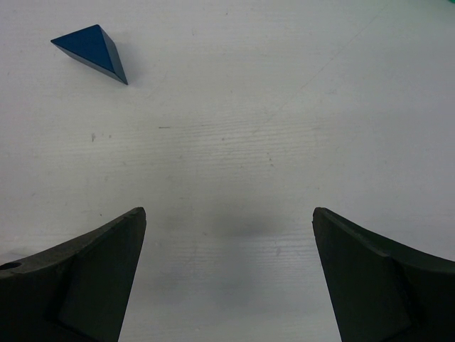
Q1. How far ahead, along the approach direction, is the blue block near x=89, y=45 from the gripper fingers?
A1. 13.1 cm in the pointing direction.

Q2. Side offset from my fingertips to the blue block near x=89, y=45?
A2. 11.0 cm to the left, roughly.

